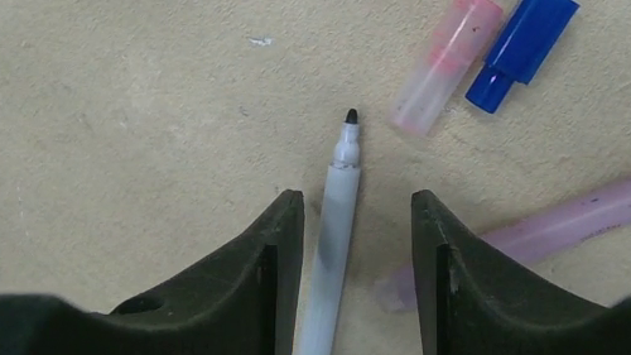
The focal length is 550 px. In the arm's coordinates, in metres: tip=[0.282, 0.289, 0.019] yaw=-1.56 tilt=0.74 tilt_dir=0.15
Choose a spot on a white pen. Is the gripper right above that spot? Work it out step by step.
White pen: at (342, 174)
Going straight down, the gripper lands at: (358, 197)
Error right in the picture ≈ -0.005 m
Error up in the picture ≈ 0.006 m
Picture right, in the arm's axes = (cos(yaw), sin(yaw)) = (cos(-1.56), sin(-1.56)) = (0.011, -1.000)
Picture up, in the arm's axes = (-sin(yaw), cos(yaw)) = (1.000, 0.011)
Move = error right × picture right + error up × picture up = -0.005 × (0.011, -1.000) + 0.006 × (1.000, 0.011) = (0.006, 0.005) m
New position = tip + move = (0.282, 0.289) + (0.006, 0.005) = (0.288, 0.294) m
Length of the move = √(0.006² + 0.005²) = 0.008 m
Lined up (within 0.02 m)? 0.008 < 0.02, so yes
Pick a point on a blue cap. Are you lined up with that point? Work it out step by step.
Blue cap: at (547, 9)
Going straight down, the gripper lands at: (358, 197)
Error right in the picture ≈ 0.047 m
Error up in the picture ≈ 0.050 m
Picture right, in the arm's axes = (cos(yaw), sin(yaw)) = (cos(-1.56), sin(-1.56)) = (0.011, -1.000)
Picture up, in the arm's axes = (-sin(yaw), cos(yaw)) = (1.000, 0.011)
Move = error right × picture right + error up × picture up = 0.047 × (0.011, -1.000) + 0.050 × (1.000, 0.011) = (0.051, -0.046) m
New position = tip + move = (0.282, 0.289) + (0.051, -0.046) = (0.333, 0.243) m
Length of the move = √(0.051² + (-0.046)²) = 0.069 m
Lined up (within 0.02 m)? 0.069 ≥ 0.02, so no
